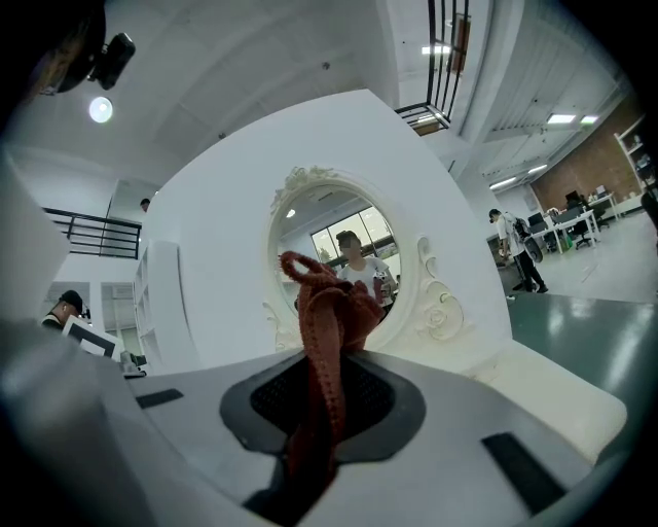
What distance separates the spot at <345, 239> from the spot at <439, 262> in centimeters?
A straight line from the spot at <345, 239> to the spot at <439, 262> would be 29 cm long.
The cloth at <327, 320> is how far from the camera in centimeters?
The range from the camera to the cloth at <327, 320> is 10 cm.
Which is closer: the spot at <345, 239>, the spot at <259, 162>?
Of the spot at <345, 239> and the spot at <259, 162>, the shallower in depth is the spot at <345, 239>.
